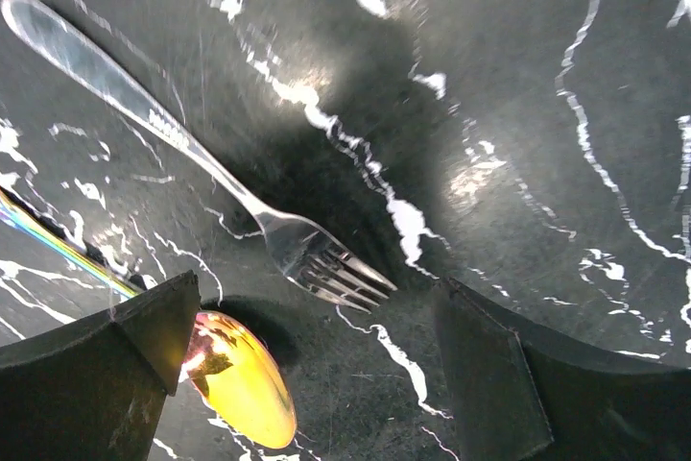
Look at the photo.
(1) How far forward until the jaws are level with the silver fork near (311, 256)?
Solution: 1.6 cm
